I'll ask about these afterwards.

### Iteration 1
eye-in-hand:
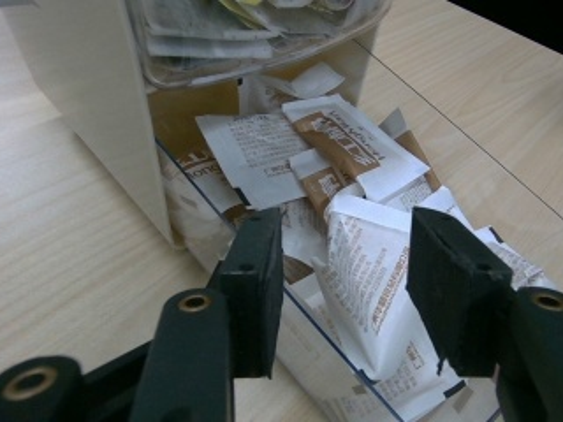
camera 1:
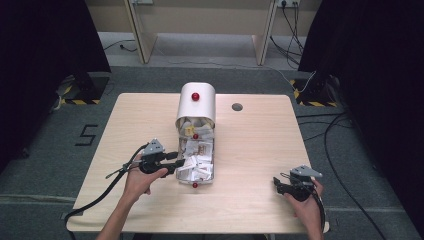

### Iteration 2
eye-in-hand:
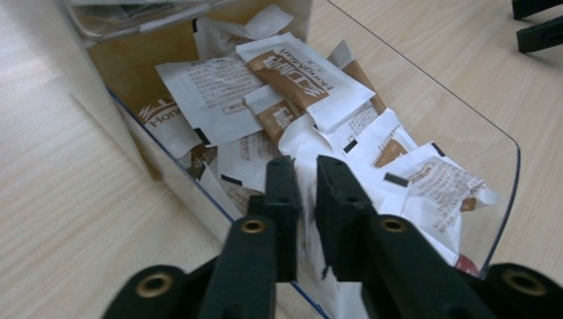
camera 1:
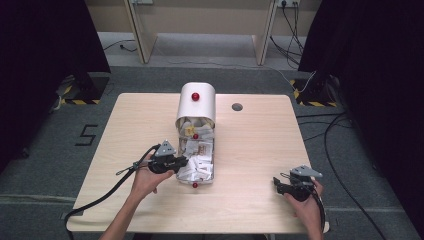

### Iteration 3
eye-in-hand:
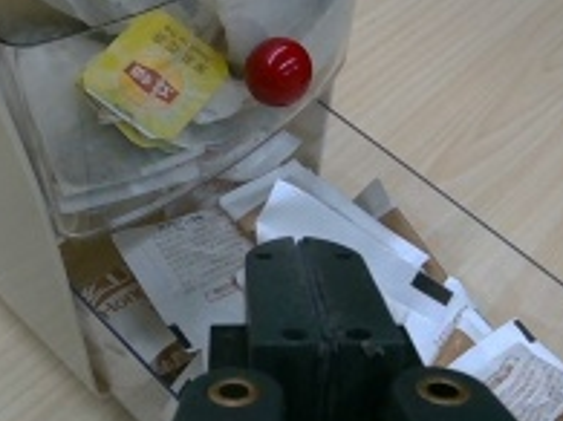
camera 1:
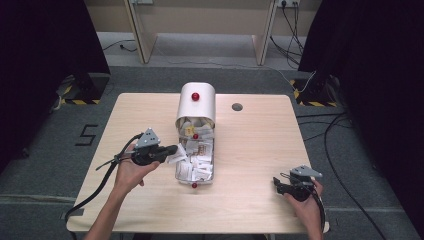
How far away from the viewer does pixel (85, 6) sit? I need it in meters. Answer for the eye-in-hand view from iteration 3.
0.173 metres
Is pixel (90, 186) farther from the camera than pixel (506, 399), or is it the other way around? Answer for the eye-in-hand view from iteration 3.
pixel (506, 399)
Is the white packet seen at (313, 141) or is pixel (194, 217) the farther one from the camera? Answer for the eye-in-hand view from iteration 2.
pixel (194, 217)
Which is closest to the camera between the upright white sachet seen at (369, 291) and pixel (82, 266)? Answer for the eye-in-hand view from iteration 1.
the upright white sachet seen at (369, 291)
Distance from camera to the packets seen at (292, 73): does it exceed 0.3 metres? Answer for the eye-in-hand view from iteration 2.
no
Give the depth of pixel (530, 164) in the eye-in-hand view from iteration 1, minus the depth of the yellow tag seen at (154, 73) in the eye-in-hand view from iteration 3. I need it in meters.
0.121 metres
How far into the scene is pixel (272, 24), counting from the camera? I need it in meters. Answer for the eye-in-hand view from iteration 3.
0.167 metres
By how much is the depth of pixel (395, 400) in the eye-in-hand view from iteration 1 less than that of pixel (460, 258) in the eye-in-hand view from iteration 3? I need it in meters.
0.094 metres
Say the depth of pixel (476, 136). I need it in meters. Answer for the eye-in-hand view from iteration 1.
0.299 metres
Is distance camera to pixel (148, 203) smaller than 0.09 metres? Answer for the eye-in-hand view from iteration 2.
no
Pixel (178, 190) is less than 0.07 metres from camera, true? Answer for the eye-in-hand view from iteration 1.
no
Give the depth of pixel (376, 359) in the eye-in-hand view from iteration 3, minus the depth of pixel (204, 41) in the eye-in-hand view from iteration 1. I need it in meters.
-0.039 metres
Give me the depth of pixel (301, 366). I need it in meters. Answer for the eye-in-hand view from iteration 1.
0.147 metres
